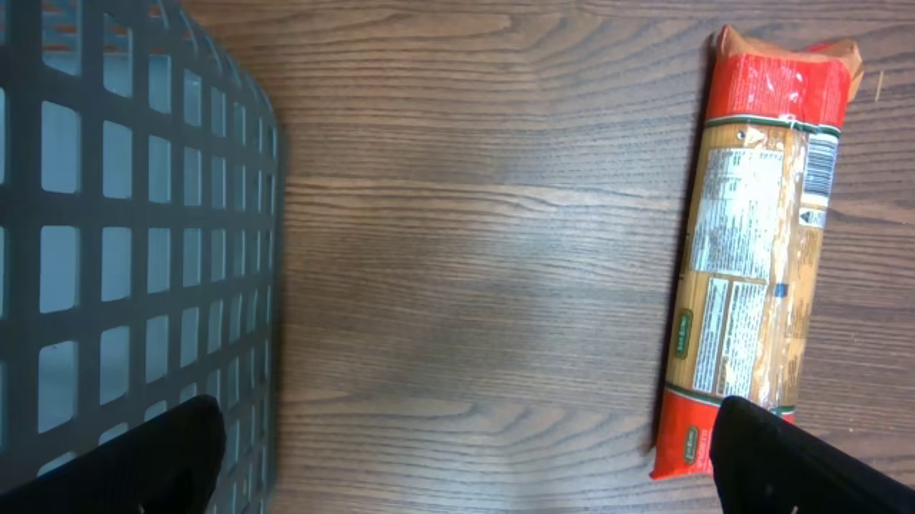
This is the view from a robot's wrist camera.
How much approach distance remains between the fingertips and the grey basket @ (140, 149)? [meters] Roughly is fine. approximately 0.12 meters
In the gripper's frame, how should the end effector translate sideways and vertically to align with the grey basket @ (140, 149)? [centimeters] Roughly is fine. 13 centimeters to the left; 3 centimeters up
